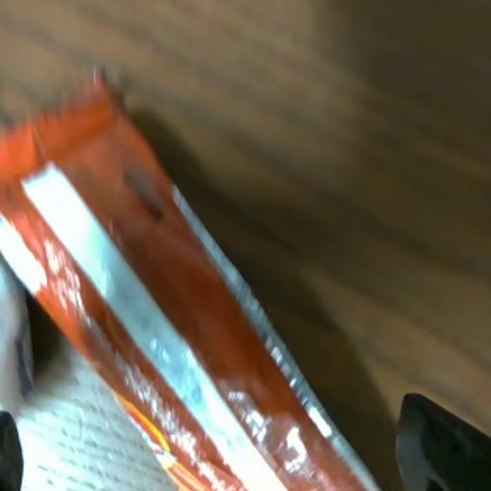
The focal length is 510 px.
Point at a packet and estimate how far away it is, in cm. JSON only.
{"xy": [63, 189], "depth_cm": 11.7}
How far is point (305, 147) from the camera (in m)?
0.14
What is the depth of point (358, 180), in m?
0.14
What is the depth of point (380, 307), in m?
0.15
